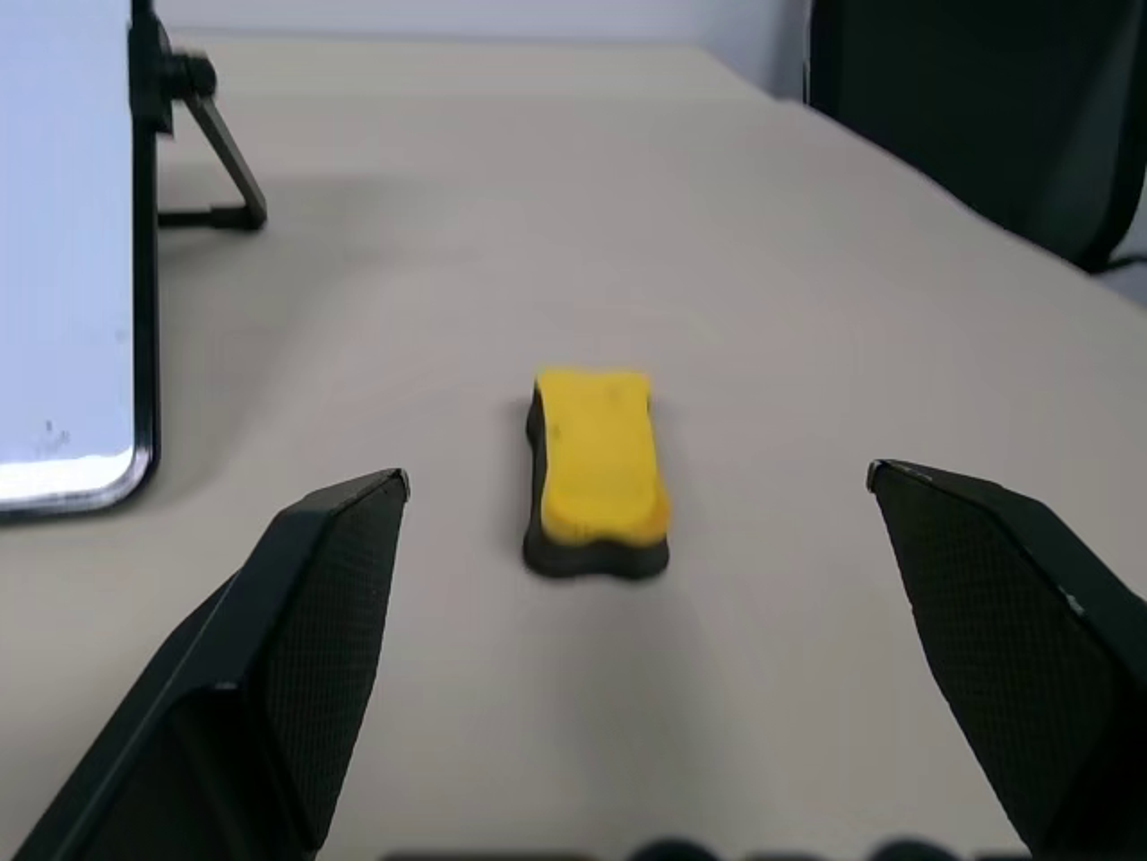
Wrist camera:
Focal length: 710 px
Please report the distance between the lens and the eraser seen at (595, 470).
roughly 194 millimetres

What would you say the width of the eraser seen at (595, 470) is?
roughly 35 millimetres

